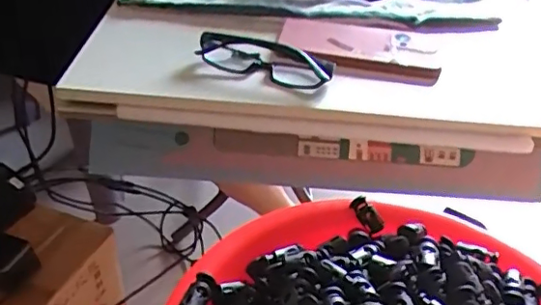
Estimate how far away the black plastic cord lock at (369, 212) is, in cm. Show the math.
Edges: (355, 198), (379, 231)
Actual span ≈ 2.9 cm
Span in the image = sqrt((379 - 355)^2 + (231 - 198)^2) = 41 px
Focal length ≈ 560 px
Depth = focal length * actual span / span in the image = 560 * 2.9 / 41 = 39.6 cm
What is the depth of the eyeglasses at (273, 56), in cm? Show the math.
Edges: (199, 42), (332, 77)
Actual span ≈ 13.7 cm
Span in the image = sqrt((332 - 199)^2 + (77 - 42)^2) = 138 px
Depth = focal length * actual span / span in the image = 560 * 13.7 / 138 = 55.6 cm
